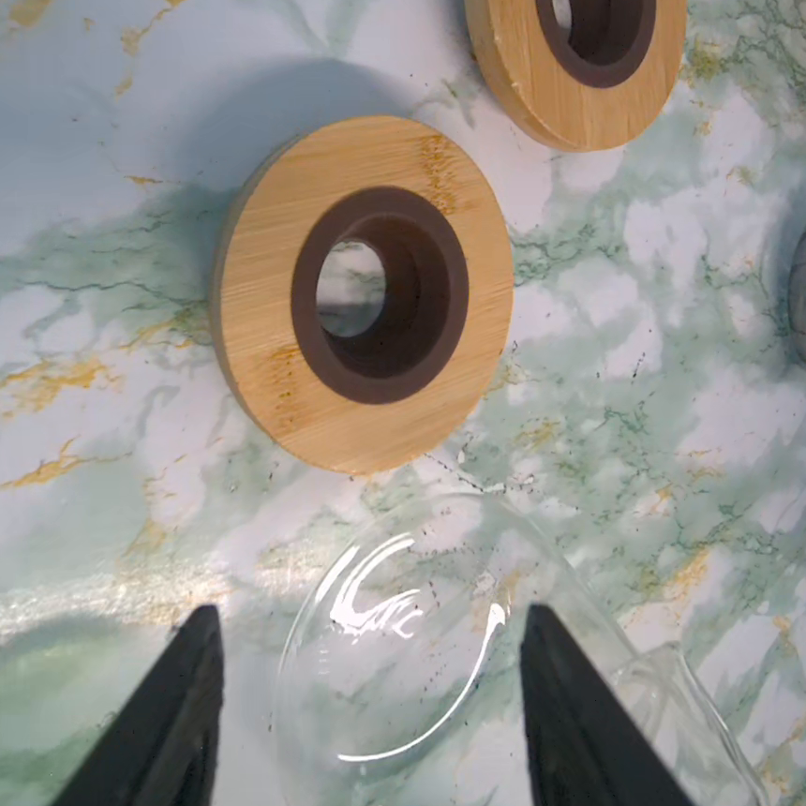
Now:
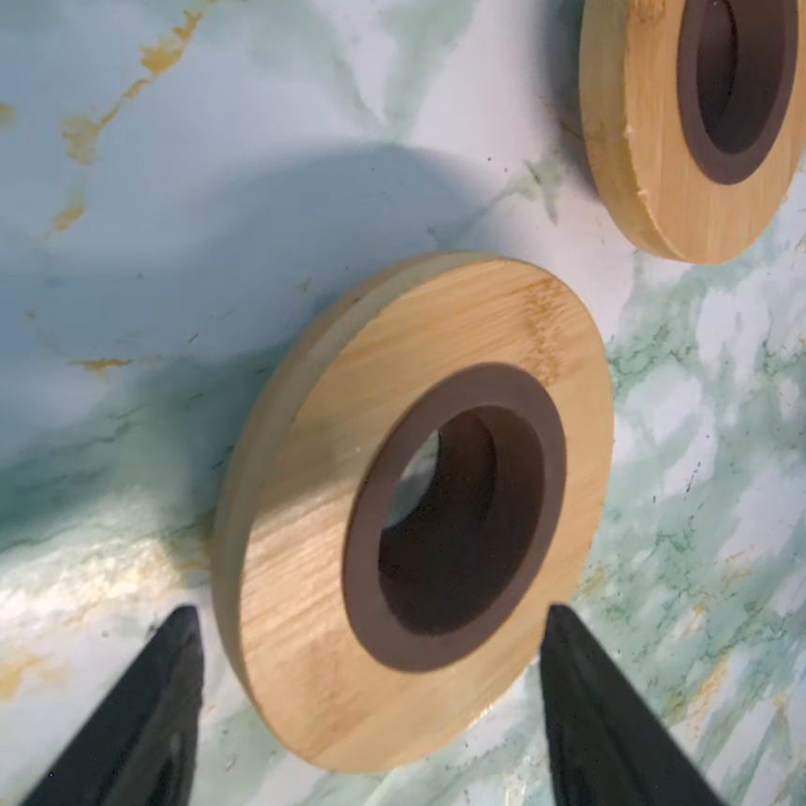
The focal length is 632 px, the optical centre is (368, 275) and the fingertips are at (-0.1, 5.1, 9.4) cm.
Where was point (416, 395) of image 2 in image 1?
[337, 197]
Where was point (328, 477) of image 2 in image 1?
[275, 241]
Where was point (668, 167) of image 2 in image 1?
[536, 67]
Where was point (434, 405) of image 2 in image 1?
[352, 207]
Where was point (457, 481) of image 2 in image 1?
[397, 302]
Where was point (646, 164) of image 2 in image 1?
[515, 63]
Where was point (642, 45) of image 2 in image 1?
out of view
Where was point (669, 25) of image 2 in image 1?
out of view
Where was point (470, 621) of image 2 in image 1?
[395, 376]
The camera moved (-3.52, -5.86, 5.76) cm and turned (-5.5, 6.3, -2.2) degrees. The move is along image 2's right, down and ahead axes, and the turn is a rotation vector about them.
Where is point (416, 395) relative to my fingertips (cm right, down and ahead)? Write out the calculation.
In image 1: (337, 197)
Lens distortion: small
Without the rotation = (337, 197) rotated by (5.5, -6.3, 2.2) degrees = (270, 131)
Disparity in y = 131 - 395 = -264 px
Pixels from centre = 131 - 275 = -144 px
Depth = (focal length · move down - pixels from centre · move ahead) / disparity = (632 · (-5.86) - (-144) · 5.76) / (-264) = (-3703.52 - (-829.44)) / (-264) = -2874.08 / (-264) = 10.9 cm
Right of the camera ≈ 0.8 cm
Down from the camera ≈ 1.9 cm
Offset = (right, down, depth) - fingertips = (0.8, 1.9, 10.9) - (-0.1, 5.1, 9.4) = (0.9, -3.2, 1.5) cm
Between the fingers? no
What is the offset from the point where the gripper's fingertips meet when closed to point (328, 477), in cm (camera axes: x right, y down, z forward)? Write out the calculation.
In image 1: (275, 241)
Lens distortion: small
Without the rotation = (275, 241) rotated by (5.5, -6.3, 2.2) degrees = (204, 173)
Disparity in y = 173 - 477 = -304 px
Pixels from centre = 173 - 275 = -102 px
Depth = (focal length · move down - pixels from centre · move ahead) / disparity = (632 · (-5.86) - (-102) · 5.76) / (-304) = (-3703.52 - (-587.52)) / (-304) = -3116 / (-304) = 10.2 cm
Right of the camera ≈ -0.6 cm
Down from the camera ≈ 3.1 cm
Offset = (right, down, depth) - fingertips = (-0.6, 3.1, 10.2) - (-0.1, 5.1, 9.4) = (-0.5, -2.0, 0.8) cm
Between the fingers? no
